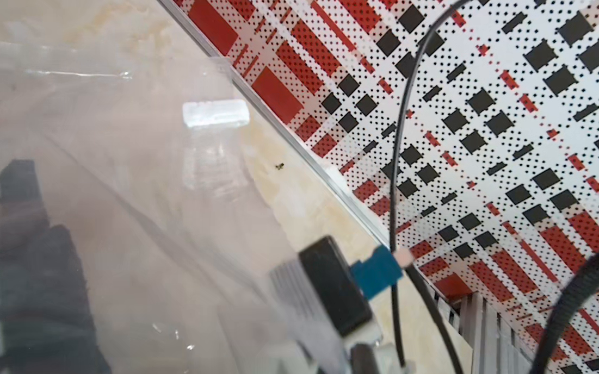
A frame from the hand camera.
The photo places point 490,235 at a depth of 0.43 metres.
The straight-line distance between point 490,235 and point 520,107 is 0.16 metres.
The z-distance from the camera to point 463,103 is 0.37 metres.
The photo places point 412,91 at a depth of 0.39 metres.
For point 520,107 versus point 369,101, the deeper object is point 369,101.
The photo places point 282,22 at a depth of 0.42 metres.
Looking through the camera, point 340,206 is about 0.40 metres away.
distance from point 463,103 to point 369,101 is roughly 0.11 metres
